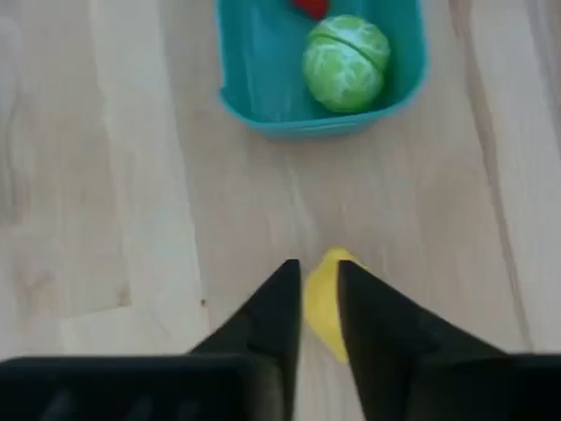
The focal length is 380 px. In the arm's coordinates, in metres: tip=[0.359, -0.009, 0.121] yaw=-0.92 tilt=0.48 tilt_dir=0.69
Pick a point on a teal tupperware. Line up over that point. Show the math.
Teal tupperware: at (264, 27)
Where the gripper would land: (310, 272)
Gap right in the image ≈ -0.028 m
Gap up in the image ≈ 0.156 m
Image right, in the arm's axes = (cos(yaw), sin(yaw)) = (cos(-0.92), sin(-0.92)) = (0.606, -0.796)
Image up, in the arm's axes = (-sin(yaw), cos(yaw)) = (0.796, 0.606)
Move = gap right · image right + gap up · image up = -0.028 · (0.606, -0.796) + 0.156 · (0.796, 0.606) = (0.107, 0.117) m
New position = tip + move = (0.359, -0.009) + (0.107, 0.117) = (0.466, 0.108) m
Length of the move = √(0.107² + 0.117²) = 0.159 m
Lined up before the move (within 0.02 m)? 0.159 ≥ 0.02, so no
